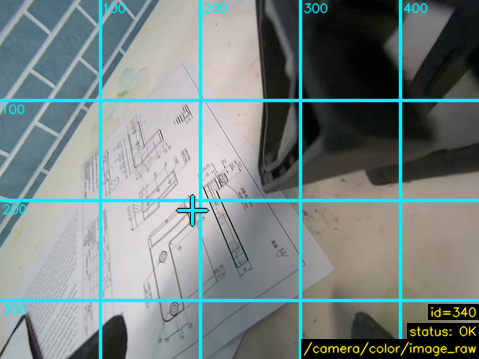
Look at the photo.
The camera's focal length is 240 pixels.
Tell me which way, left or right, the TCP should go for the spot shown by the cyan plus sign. left
